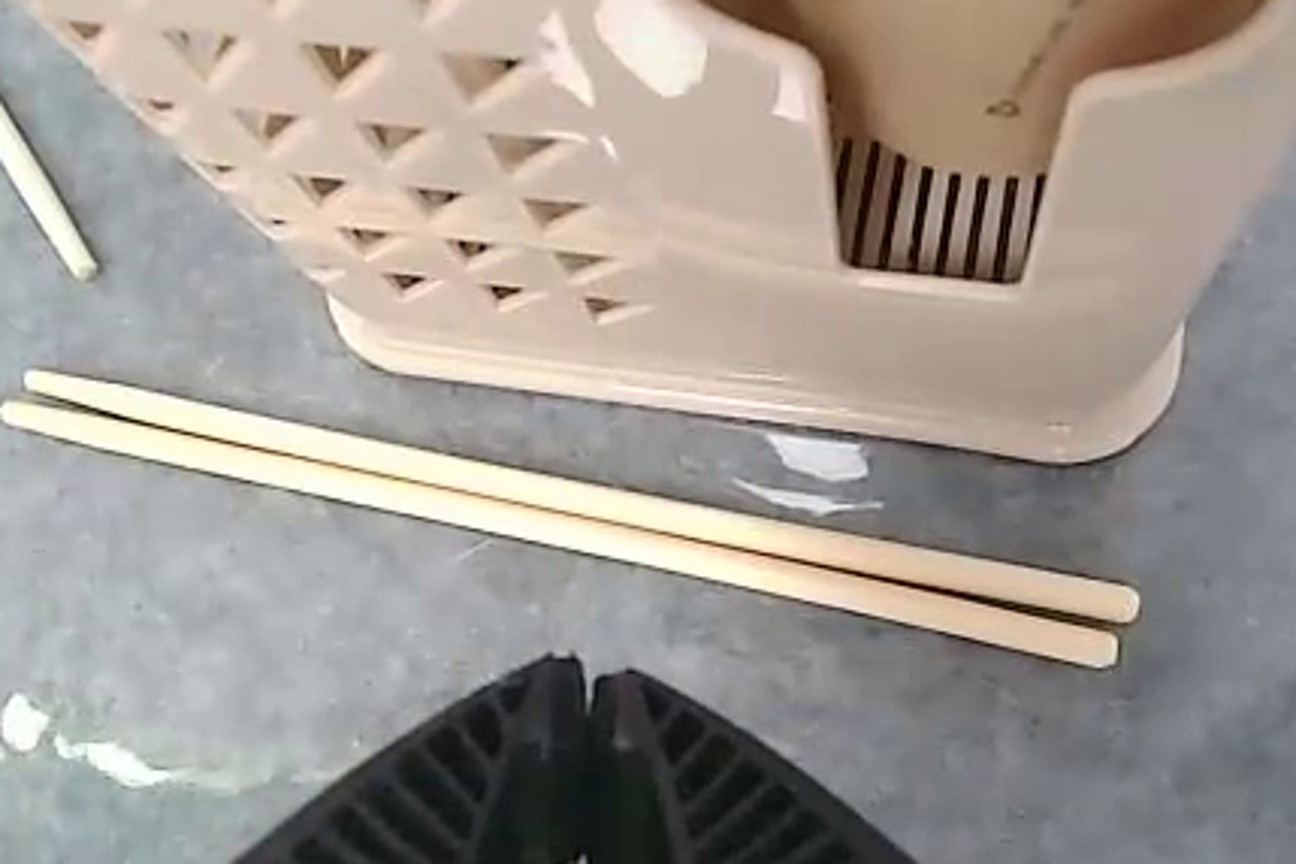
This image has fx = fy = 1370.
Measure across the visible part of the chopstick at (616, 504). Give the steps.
Actual span ≈ 19.3 cm
Edge pixels: (26, 387), (1137, 609)
Span in the image = √((1137 − 26)² + (609 − 387)²) = 1133 px
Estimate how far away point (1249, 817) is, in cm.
19.7
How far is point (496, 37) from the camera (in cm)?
13.2
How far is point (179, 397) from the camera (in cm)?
24.6
